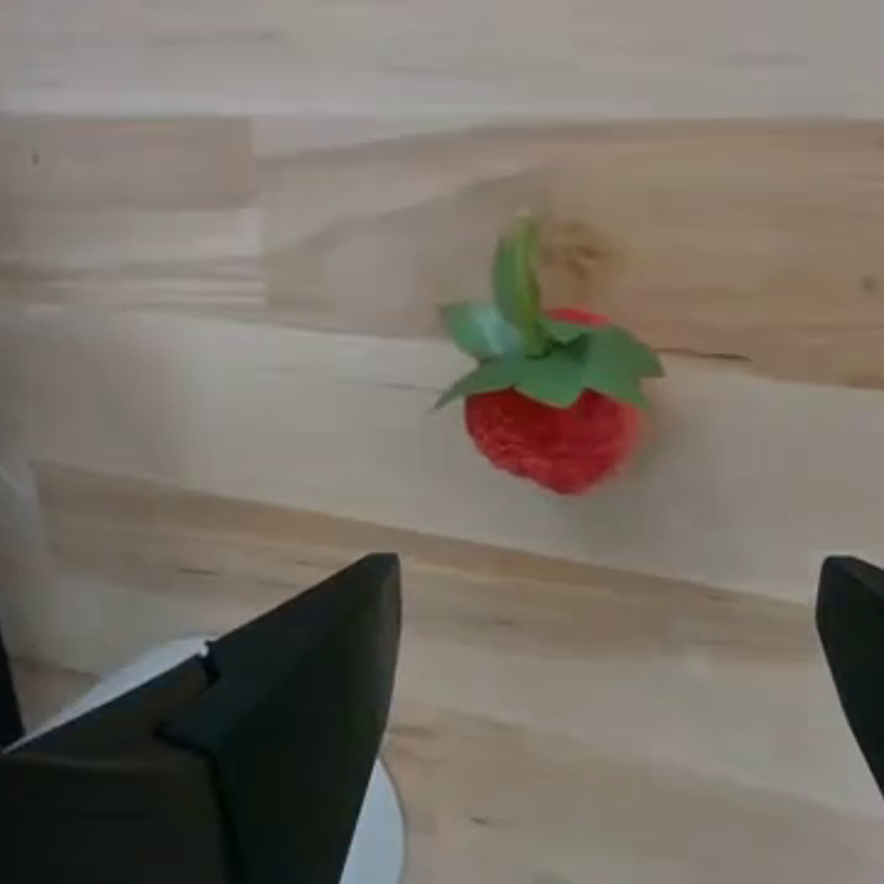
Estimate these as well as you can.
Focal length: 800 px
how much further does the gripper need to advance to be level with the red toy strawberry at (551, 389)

4.2 cm

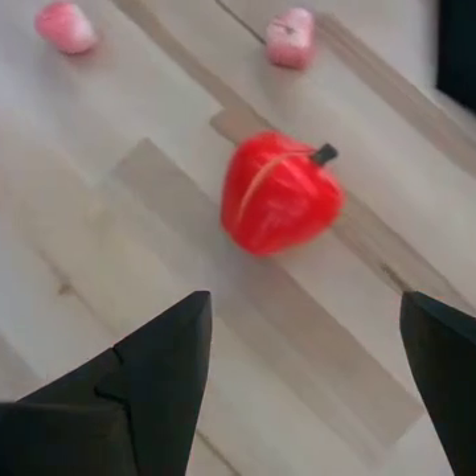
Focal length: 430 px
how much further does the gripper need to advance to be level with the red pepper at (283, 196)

9.2 cm

